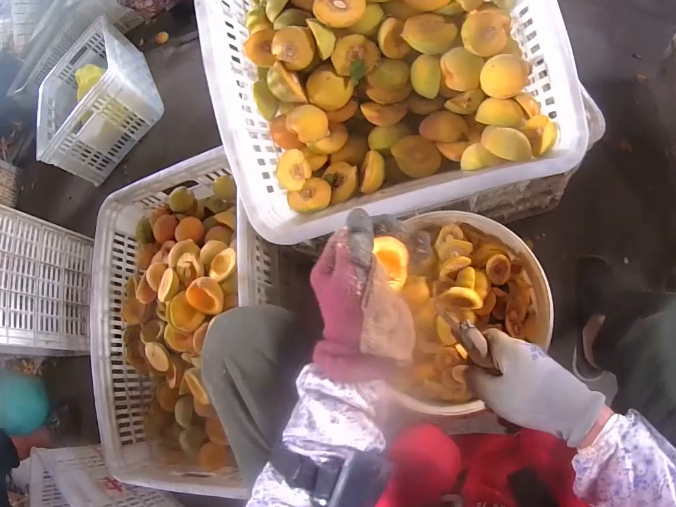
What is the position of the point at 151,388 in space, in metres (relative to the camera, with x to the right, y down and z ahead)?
(-0.374, 0.242, 0.661)

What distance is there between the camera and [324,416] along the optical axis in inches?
11.25

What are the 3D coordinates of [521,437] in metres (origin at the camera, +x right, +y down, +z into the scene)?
(0.242, 0.248, 0.439)

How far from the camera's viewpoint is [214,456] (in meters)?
0.537

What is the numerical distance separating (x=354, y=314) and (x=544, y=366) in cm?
15.7

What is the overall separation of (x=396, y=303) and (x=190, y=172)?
49.2cm

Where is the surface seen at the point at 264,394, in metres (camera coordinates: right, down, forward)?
(-0.069, 0.122, 0.328)

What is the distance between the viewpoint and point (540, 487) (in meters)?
0.298

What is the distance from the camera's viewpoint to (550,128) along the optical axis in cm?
36.1

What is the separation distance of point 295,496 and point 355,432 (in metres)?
0.074

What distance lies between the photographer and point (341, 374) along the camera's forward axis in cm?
28.9

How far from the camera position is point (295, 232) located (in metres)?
0.382

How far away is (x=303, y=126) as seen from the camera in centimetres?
44.9

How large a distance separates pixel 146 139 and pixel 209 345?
98.0cm

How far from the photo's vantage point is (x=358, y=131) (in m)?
0.496

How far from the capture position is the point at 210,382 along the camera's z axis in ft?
1.120
